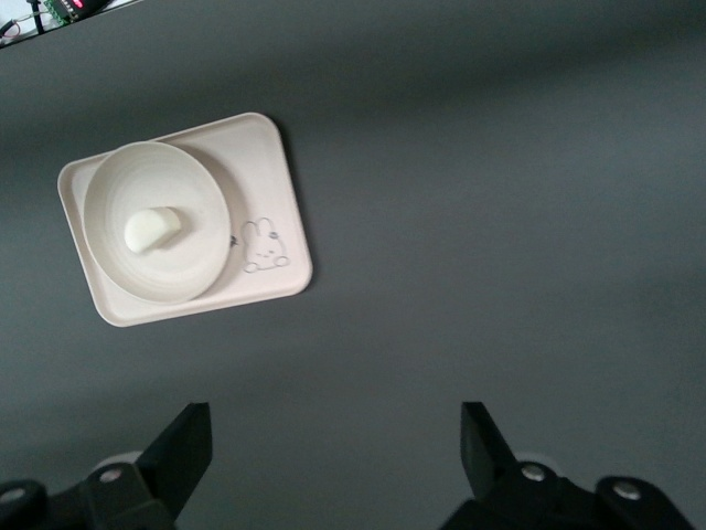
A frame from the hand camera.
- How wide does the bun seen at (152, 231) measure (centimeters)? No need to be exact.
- 4 centimeters
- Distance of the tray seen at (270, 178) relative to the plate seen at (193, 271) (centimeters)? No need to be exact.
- 16 centimeters
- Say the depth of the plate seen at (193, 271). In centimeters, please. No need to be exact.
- 54 centimeters
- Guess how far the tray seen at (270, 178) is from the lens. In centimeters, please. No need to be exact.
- 50 centimeters
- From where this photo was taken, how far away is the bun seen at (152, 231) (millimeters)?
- 492 millimeters
